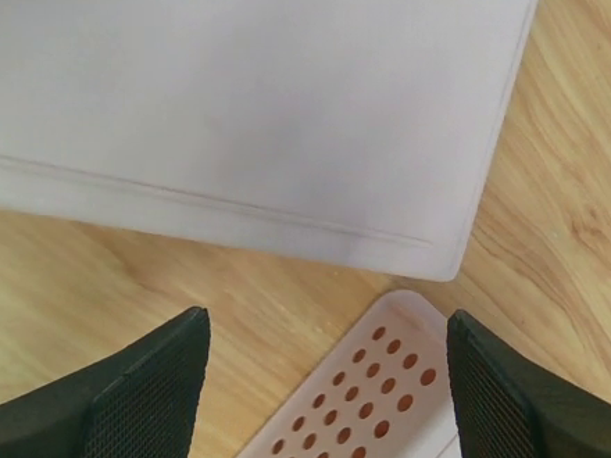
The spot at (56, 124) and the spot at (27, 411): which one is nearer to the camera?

spot at (27, 411)

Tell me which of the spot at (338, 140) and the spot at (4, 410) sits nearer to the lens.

spot at (4, 410)

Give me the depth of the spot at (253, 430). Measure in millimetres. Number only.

301

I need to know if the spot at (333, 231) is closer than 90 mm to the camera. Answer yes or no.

No.

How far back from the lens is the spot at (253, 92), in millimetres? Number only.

182

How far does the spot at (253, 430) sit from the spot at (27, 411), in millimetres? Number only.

229

